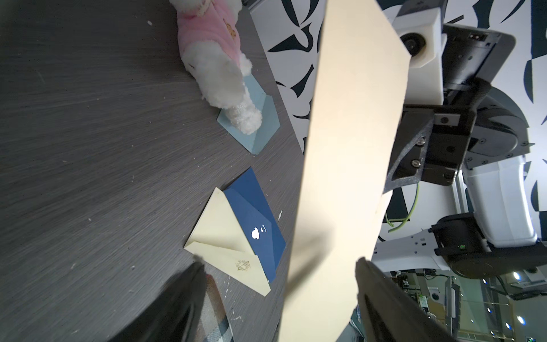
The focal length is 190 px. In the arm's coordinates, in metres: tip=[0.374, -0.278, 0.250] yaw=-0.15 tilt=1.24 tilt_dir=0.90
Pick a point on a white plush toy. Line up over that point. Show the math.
White plush toy: pixel (215, 62)
Where the gripper would land: (108, 273)
Offset right in the image ≈ 0.001 m
Offset up in the image ≈ 0.240 m
Image right, in the arm's axes = (cos(yaw), sin(yaw)) = (cos(-0.15), sin(-0.15)) = (0.989, -0.149)
Image up, in the arm's axes = (-sin(yaw), cos(yaw)) = (0.149, 0.989)
Move = offset right × image right + offset up × image up = 0.001 × (0.989, -0.149) + 0.240 × (0.149, 0.989) = (0.037, 0.237) m
Goal = tip + move = (0.374, -0.278) + (0.037, 0.237) = (0.411, -0.041) m
Length of the move = √(0.037² + 0.237²) = 0.240 m
Lined up before the move (within 0.02 m)? 0.240 ≥ 0.02, so no
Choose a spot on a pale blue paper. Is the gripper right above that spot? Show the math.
Pale blue paper: pixel (253, 141)
Where the gripper would land: (108, 273)
Offset right in the image ≈ 0.204 m
Offset up in the image ≈ 0.274 m
Image right, in the arm's axes = (cos(yaw), sin(yaw)) = (cos(-0.15), sin(-0.15)) = (0.989, -0.149)
Image up, in the arm's axes = (-sin(yaw), cos(yaw)) = (0.149, 0.989)
Move = offset right × image right + offset up × image up = 0.204 × (0.989, -0.149) + 0.274 × (0.149, 0.989) = (0.243, 0.241) m
Goal = tip + move = (0.374, -0.278) + (0.243, 0.241) = (0.617, -0.037) m
Length of the move = √(0.243² + 0.241²) = 0.342 m
Lined up (within 0.02 m)? 0.342 ≥ 0.02, so no
